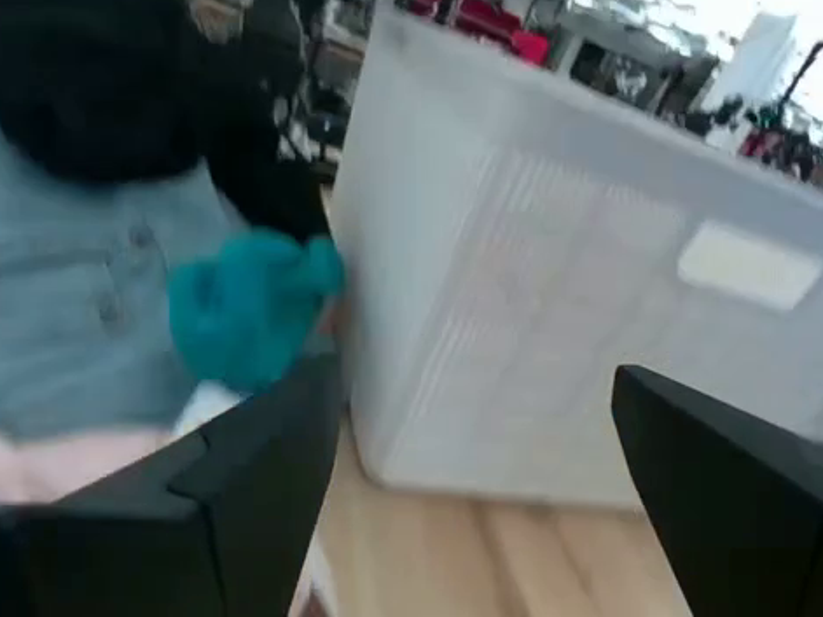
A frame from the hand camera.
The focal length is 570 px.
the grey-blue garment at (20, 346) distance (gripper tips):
209 mm
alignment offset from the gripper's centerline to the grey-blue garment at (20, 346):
left: 172 mm, down: 41 mm
